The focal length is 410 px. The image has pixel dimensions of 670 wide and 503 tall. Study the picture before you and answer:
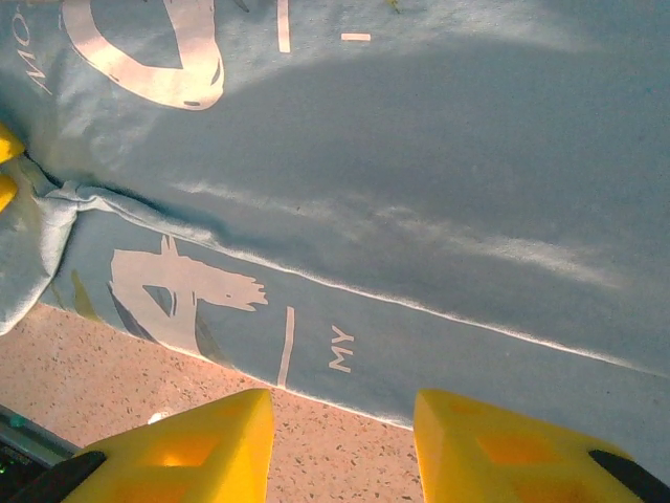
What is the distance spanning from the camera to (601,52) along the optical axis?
0.448ft

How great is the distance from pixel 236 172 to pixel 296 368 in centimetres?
11.0

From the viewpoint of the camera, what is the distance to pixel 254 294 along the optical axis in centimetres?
22.7

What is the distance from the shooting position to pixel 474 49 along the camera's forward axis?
0.15 m

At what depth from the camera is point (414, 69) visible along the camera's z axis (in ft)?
0.53

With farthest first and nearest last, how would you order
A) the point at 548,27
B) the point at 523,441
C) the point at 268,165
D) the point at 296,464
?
the point at 296,464
the point at 268,165
the point at 548,27
the point at 523,441

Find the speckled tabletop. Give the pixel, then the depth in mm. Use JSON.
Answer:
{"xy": [126, 388], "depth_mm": 310}

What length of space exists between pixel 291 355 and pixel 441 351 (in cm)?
8.2

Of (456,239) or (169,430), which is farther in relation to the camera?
(456,239)

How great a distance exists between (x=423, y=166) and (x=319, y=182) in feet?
0.16

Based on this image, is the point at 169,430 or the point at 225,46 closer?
the point at 169,430

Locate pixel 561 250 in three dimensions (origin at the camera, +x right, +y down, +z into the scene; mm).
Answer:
(88, -2, 158)

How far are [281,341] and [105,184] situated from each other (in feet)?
0.48

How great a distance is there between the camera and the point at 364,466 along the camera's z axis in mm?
231

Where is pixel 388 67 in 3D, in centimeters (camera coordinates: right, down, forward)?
(2.1, -7.7, 16.7)

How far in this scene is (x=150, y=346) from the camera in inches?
11.25

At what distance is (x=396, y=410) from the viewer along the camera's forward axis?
21.1 cm

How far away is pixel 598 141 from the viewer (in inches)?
5.66
